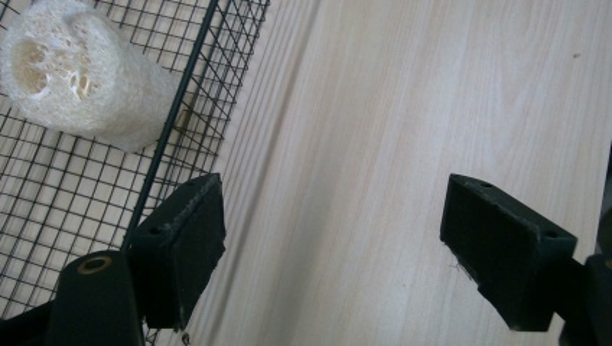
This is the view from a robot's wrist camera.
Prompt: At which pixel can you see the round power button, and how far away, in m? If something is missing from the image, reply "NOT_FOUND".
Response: NOT_FOUND

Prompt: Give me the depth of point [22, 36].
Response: 0.144 m from the camera.

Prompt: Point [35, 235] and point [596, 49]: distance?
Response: About 0.412 m.

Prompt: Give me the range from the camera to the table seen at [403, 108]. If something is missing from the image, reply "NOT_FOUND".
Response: Its depth is about 0.217 m.

